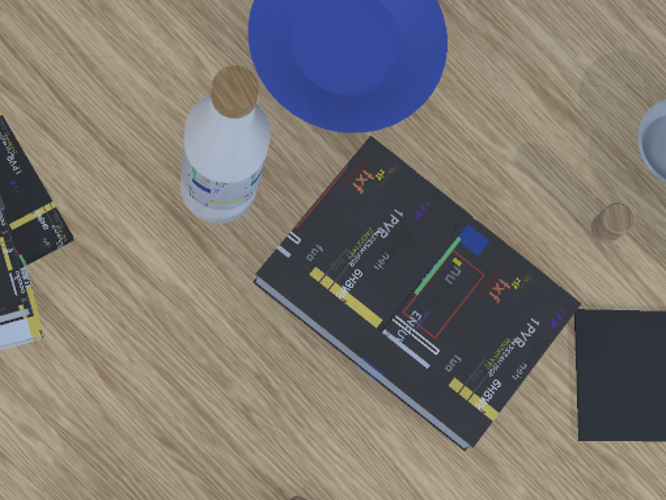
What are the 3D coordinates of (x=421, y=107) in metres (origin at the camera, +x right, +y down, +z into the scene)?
(0.073, -0.116, 1.207)

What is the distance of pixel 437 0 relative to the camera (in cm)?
123.1

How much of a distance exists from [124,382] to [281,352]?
122 mm

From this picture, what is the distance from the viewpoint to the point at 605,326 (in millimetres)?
1180

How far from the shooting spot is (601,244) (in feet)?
3.94

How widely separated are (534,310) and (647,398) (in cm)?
12.1

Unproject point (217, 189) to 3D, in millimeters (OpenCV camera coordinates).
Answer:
(-83, -44, 1069)

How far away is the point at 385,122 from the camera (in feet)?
3.88

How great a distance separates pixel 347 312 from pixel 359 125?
0.16m

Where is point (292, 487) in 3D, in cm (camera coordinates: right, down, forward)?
(-3.1, 18.2, 112.3)

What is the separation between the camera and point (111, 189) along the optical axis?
45.66 inches

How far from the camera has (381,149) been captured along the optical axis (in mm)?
1162

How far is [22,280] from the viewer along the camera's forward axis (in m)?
1.07

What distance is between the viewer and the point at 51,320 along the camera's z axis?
3.708ft

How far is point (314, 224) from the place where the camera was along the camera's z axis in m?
1.14
